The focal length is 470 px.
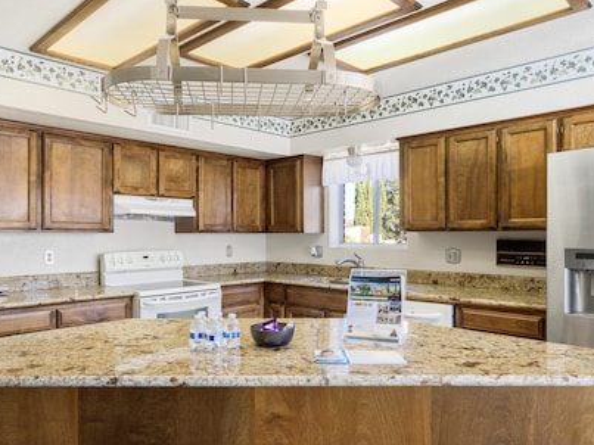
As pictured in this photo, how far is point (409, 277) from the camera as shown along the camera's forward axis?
413 cm

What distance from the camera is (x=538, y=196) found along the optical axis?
318 centimetres

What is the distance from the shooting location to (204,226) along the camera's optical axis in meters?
4.34

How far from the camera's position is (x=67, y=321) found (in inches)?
121

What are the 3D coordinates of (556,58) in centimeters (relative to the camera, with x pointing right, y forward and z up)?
(170, 324, 108)

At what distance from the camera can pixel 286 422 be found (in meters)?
1.44

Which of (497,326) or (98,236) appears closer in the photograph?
(497,326)

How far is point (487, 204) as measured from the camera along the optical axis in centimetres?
343

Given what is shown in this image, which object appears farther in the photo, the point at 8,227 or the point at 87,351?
the point at 8,227

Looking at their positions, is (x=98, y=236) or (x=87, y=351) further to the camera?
(x=98, y=236)

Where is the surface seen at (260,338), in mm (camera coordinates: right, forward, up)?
(-131, 1623, -407)

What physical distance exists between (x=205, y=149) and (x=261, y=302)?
157 centimetres

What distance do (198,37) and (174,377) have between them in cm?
208

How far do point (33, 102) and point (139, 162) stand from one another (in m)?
1.00

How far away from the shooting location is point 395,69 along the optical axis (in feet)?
11.2

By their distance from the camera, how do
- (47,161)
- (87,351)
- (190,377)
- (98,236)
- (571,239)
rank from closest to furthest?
1. (190,377)
2. (87,351)
3. (571,239)
4. (47,161)
5. (98,236)

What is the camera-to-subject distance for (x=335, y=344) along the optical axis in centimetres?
172

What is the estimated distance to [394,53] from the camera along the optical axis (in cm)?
321

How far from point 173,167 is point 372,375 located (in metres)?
3.24

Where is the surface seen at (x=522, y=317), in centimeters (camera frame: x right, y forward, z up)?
(139, 295, -59)

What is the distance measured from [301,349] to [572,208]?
193 centimetres

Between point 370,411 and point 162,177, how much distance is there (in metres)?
3.11

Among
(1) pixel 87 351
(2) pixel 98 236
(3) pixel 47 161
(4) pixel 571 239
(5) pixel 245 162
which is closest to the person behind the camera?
(1) pixel 87 351
